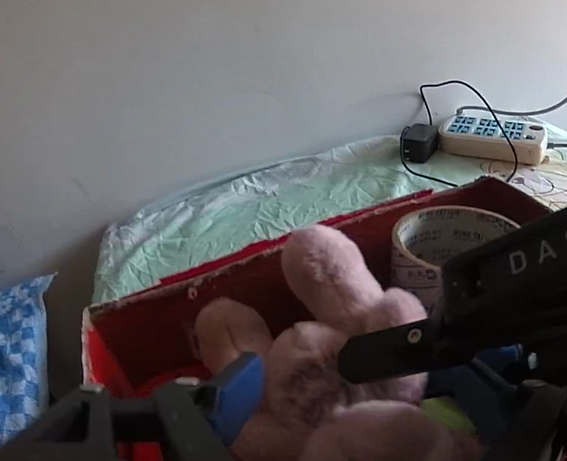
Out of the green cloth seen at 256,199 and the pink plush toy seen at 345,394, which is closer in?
pink plush toy
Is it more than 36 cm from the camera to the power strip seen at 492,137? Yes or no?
Yes
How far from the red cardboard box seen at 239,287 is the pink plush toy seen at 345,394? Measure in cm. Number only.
10.0
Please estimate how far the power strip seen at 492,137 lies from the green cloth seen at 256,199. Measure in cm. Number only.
34.7
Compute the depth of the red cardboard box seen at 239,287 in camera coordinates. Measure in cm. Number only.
25.4
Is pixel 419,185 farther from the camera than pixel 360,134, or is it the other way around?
pixel 360,134
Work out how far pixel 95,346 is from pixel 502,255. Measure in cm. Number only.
20.4
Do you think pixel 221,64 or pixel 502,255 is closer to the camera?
pixel 502,255
